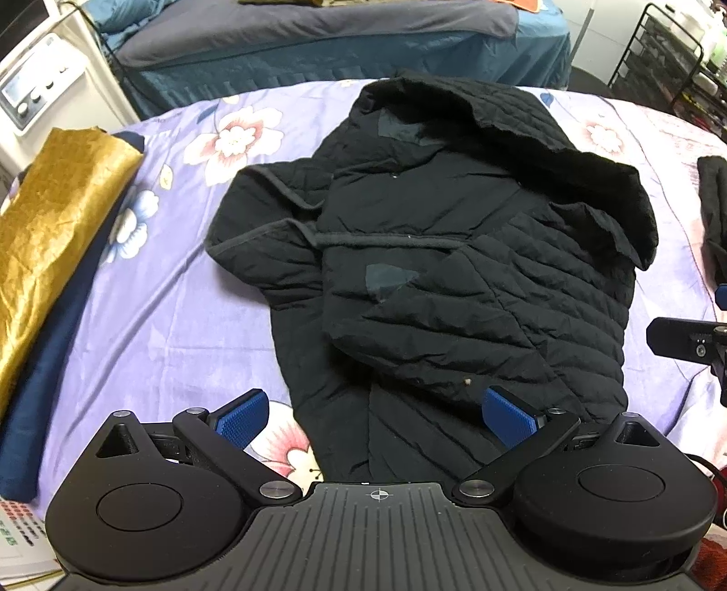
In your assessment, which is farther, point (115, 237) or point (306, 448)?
point (115, 237)

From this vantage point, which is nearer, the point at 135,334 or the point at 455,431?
the point at 455,431

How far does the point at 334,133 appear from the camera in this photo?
15.45 inches

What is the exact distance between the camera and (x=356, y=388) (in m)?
0.274

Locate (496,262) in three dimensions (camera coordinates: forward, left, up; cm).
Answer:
(21.0, -7.8, 2.8)

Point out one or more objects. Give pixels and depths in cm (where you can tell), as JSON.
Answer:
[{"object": "floral purple bedsheet", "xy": [181, 318], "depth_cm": 33.0}, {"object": "wire rack", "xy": [671, 58]}, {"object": "black quilted hooded jacket", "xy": [455, 272], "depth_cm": 20.4}]

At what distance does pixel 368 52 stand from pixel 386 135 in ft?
1.634

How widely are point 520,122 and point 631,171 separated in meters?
0.119

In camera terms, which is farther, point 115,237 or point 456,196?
point 115,237

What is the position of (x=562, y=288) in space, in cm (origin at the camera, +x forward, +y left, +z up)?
(23.7, -14.5, 1.4)

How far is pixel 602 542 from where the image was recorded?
3.5 centimetres

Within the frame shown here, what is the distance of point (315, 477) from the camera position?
27.4cm

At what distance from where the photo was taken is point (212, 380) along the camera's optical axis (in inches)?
12.03

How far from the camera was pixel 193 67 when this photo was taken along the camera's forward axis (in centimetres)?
62.9

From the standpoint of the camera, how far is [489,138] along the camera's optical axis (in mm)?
288

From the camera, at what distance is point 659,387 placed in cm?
28.2

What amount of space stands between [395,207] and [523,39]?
26.49 inches

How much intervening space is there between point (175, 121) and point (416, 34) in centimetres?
52.0
